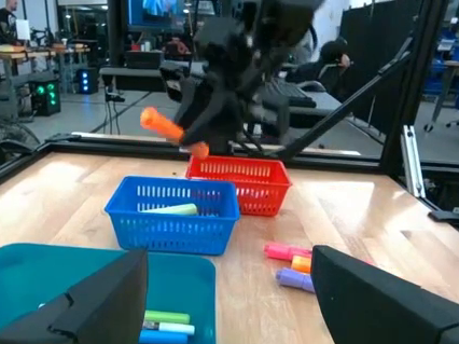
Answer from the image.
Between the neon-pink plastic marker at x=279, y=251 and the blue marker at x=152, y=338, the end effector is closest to the blue marker.
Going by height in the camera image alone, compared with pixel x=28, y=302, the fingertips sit higher.
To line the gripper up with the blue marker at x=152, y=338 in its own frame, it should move 4.4 cm to the left and 14.5 cm down.
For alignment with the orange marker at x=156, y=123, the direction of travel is left.
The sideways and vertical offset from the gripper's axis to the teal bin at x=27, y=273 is 15.7 cm to the left and 11.0 cm down.
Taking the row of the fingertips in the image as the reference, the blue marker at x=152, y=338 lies below it.
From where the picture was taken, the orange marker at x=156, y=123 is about 36.0 cm away.
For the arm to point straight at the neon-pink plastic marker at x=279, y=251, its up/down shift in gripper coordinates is 14.7 cm down.
